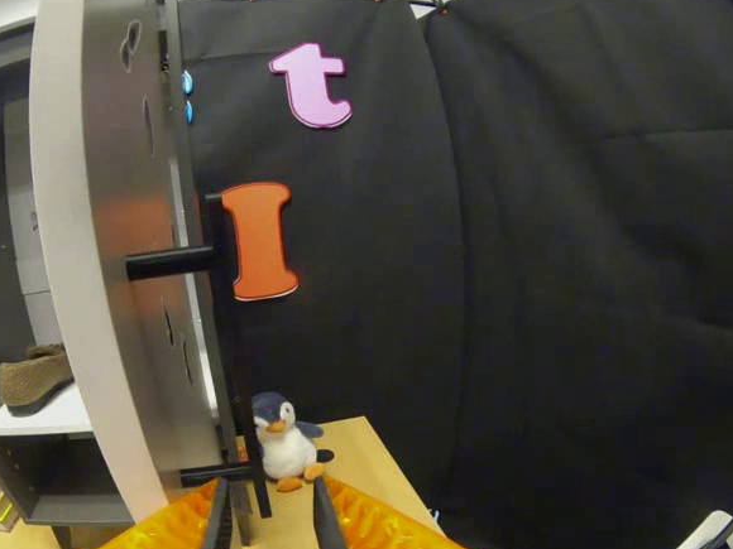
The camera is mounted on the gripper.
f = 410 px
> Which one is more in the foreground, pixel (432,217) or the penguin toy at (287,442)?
It's the penguin toy at (287,442).
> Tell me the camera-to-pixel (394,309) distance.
That's 1073 mm.
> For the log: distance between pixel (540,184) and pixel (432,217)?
About 304 mm apart.
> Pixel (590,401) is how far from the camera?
Somewhere near 832 mm.
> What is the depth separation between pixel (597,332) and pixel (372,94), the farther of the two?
Pixel (372,94) is 160 mm farther back.
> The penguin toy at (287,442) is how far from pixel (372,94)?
I get 955 mm.
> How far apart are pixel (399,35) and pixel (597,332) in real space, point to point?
Estimated: 986 mm.
